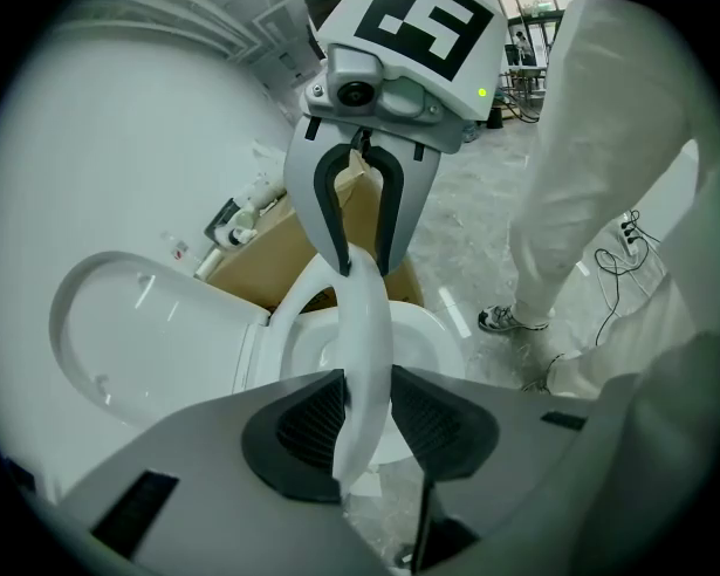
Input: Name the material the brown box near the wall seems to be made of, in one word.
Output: Cardboard
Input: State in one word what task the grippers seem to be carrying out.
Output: Lifting
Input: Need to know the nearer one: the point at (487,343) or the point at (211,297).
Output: point at (211,297)
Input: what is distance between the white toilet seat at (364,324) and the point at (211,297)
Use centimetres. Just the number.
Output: 50.2
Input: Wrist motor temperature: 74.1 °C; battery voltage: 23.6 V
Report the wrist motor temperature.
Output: 74.1 °C
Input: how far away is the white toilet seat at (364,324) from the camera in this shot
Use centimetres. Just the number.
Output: 11.2
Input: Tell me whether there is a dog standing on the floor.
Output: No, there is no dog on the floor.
